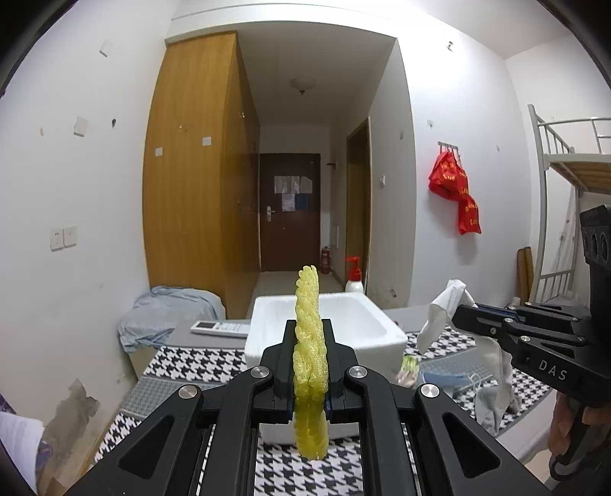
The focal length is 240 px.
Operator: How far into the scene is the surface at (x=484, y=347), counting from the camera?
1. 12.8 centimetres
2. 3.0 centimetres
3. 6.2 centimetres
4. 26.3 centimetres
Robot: 1
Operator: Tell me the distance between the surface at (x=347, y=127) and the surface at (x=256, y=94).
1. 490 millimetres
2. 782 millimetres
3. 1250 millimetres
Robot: 3
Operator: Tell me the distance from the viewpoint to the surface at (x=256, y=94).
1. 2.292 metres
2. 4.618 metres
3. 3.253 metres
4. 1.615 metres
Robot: 1
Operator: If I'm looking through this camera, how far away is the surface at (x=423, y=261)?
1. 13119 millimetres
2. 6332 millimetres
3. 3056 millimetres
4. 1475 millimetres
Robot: 4
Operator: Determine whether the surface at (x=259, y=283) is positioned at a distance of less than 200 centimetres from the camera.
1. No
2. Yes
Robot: 1
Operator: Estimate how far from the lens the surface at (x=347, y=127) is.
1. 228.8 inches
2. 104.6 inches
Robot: 2
